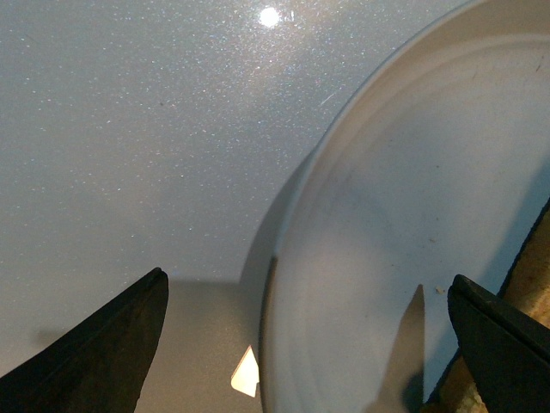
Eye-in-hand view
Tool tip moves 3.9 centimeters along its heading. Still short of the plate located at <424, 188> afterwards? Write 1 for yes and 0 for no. 0
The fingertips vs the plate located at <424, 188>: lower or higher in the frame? lower
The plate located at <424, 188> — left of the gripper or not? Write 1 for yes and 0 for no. 0
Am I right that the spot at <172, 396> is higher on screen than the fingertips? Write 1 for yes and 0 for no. 0
